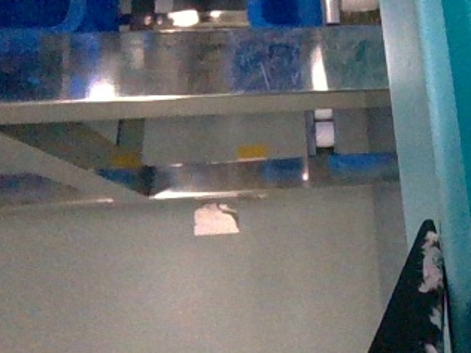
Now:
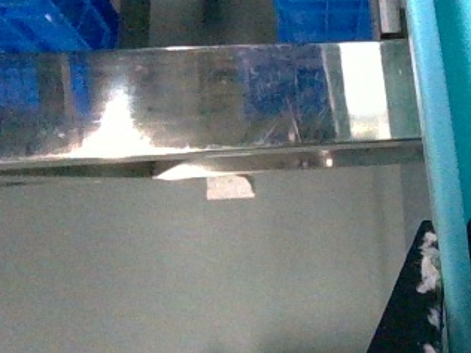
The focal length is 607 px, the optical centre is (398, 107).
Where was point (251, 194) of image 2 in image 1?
[235, 229]
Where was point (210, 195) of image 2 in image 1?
[198, 231]
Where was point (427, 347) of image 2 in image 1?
on the gripper
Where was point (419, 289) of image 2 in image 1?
on the gripper
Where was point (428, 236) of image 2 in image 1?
on the gripper
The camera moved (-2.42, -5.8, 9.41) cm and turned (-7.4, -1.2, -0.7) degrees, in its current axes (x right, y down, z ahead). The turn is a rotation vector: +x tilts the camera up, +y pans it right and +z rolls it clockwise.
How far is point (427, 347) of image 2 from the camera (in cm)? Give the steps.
Match in image 1: it moves with the camera, so can't triangulate
Depth by eye ≈ 6.9 cm
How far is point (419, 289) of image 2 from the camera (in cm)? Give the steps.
Match in image 1: it moves with the camera, so can't triangulate
Depth by eye ≈ 7.7 cm
